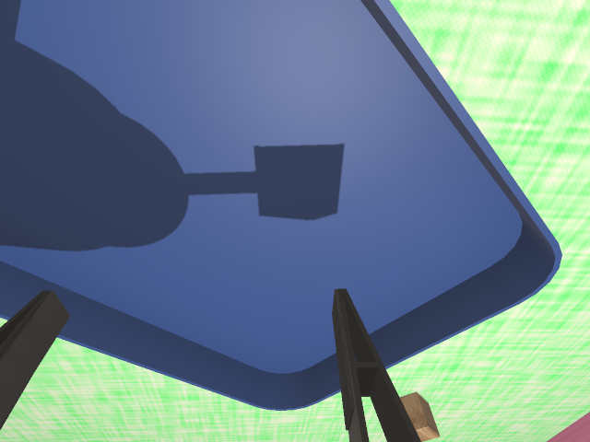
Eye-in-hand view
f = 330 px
Query: The block sideways from the fingers: how far? Roughly is fine. Say it as you would aloud.
Result: Fifteen centimetres right
Query: gripper pushed 2.1 centimetres where it points... still short of the tray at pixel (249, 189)? Write 1 for yes and 0 for no.
Result: 1
Query: The block is how far from the camera? Roughly is fine. Say it as you would aloud.
Result: Twenty-nine centimetres
